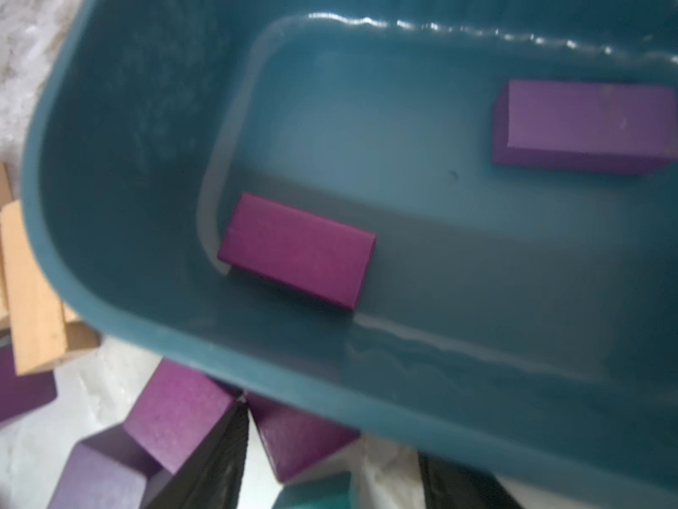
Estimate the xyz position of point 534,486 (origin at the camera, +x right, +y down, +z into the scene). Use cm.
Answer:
(3.4, 3.8, 5.1)

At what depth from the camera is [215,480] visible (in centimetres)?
6.8

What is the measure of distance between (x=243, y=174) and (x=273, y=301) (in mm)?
59

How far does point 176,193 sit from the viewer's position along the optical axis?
0.117 meters

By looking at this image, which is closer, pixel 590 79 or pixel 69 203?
pixel 69 203

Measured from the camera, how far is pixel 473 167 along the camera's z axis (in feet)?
0.417

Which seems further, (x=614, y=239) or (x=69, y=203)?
(x=614, y=239)

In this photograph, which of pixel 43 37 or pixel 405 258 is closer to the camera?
pixel 405 258

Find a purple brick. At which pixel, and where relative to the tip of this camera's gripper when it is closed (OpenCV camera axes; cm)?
(301, 435), offset (-1.0, 0.4, -0.5)

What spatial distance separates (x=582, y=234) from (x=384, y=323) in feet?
0.287

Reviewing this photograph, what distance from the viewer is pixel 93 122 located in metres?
0.085

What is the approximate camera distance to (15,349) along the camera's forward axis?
0.118 meters

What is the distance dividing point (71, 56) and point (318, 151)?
0.284ft

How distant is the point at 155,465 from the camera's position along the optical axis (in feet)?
0.315

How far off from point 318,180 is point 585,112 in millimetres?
109

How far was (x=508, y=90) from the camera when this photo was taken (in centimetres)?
11.7

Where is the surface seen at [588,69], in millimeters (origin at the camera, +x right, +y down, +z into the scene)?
(112, -78, 131)

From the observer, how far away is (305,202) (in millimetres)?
130
